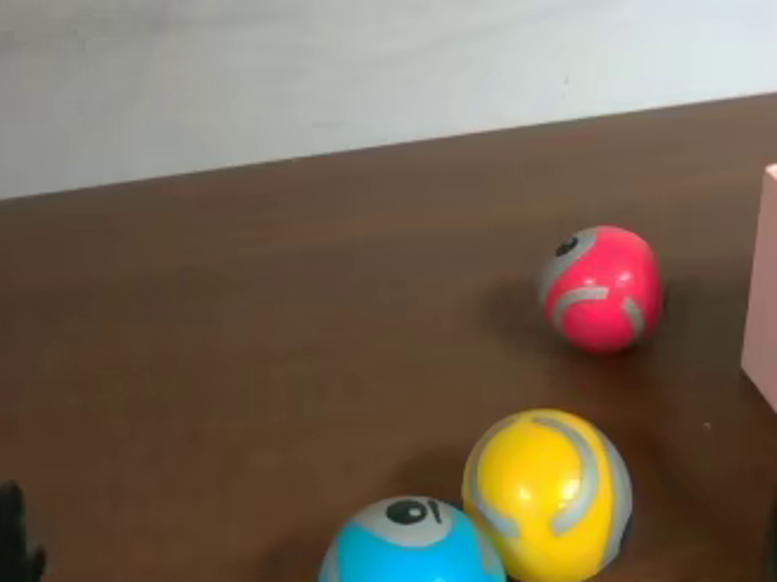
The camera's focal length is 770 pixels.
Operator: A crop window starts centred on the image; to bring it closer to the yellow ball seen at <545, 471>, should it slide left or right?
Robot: right
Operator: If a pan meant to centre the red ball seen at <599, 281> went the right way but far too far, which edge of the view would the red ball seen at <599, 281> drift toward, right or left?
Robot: left
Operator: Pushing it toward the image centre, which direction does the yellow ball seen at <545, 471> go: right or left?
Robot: left
